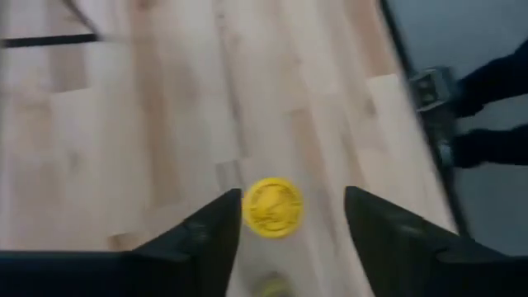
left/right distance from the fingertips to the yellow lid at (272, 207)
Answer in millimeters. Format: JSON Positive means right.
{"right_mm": -5}
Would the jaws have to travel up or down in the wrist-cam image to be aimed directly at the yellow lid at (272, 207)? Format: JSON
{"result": "down"}
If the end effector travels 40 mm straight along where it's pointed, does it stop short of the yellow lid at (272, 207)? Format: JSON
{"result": true}
